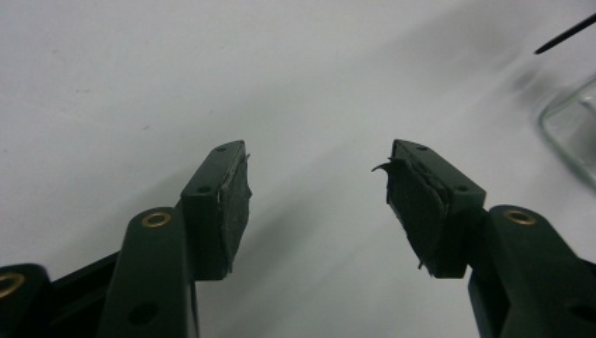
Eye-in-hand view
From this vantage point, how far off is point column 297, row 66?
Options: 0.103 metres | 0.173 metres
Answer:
0.173 metres
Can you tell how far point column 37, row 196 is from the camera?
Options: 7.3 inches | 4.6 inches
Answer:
4.6 inches
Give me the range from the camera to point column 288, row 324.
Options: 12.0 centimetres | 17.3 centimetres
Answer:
12.0 centimetres
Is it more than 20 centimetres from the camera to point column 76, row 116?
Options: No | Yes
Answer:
No
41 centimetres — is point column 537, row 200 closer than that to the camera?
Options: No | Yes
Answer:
Yes
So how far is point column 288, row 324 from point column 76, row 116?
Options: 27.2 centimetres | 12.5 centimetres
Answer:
12.5 centimetres
